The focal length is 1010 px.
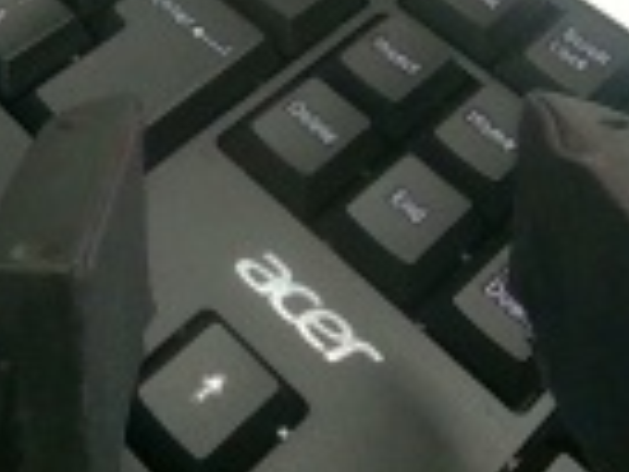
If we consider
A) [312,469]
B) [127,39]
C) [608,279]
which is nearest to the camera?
[608,279]

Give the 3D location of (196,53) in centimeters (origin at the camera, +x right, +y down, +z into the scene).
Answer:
(-1.8, -2.8, 15.1)

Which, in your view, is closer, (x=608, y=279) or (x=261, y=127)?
(x=608, y=279)

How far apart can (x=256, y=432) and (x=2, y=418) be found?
5.8 centimetres

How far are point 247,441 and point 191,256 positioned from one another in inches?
1.07

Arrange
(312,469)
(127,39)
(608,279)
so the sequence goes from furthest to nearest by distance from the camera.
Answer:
(127,39) → (312,469) → (608,279)

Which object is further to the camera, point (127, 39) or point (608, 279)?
point (127, 39)

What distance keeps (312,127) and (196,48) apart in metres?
0.022

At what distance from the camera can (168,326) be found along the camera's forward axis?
13.4cm

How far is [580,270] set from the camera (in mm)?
88

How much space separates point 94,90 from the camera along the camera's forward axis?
14.6 cm

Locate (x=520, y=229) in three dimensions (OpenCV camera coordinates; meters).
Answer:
(0.020, -0.001, 0.101)

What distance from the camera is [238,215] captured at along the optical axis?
14.3 cm

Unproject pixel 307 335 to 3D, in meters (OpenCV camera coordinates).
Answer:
(-0.001, 0.013, 0.135)

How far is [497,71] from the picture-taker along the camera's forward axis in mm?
159

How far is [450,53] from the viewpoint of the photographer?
6.12 inches

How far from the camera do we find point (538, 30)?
0.161m

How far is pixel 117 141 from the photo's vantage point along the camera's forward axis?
92mm

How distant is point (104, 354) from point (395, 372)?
0.060 metres

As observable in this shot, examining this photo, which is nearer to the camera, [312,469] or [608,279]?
[608,279]

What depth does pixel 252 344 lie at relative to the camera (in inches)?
5.28

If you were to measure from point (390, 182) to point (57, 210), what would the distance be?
0.070 m
